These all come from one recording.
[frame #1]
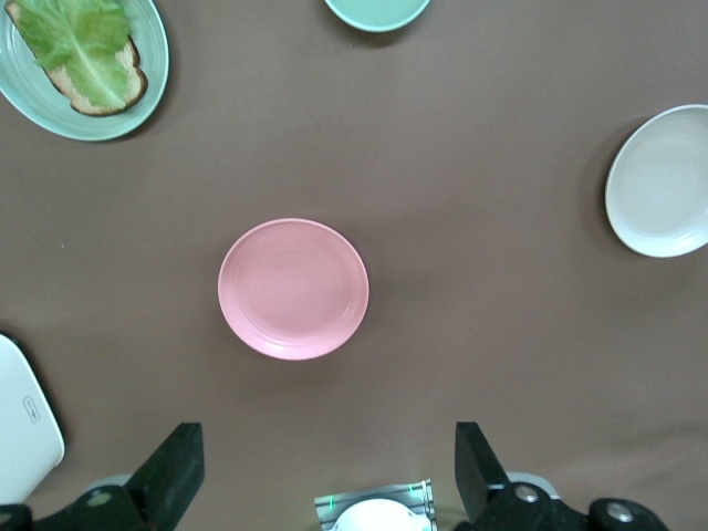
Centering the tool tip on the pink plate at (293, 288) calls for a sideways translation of 7.8 cm left.
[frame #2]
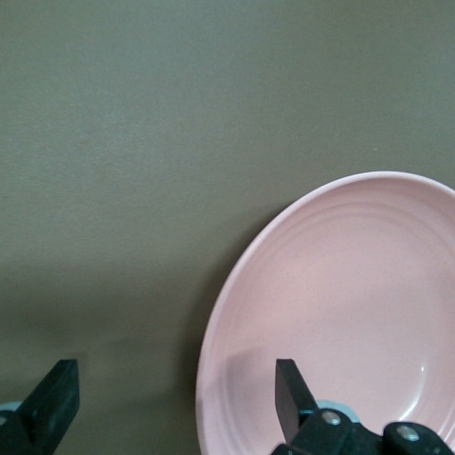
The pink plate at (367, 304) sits 20.2 cm from the camera.
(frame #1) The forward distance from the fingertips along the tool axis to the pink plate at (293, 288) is 42.8 cm.
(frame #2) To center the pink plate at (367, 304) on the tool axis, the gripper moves 10.3 cm right and 1.8 cm up.
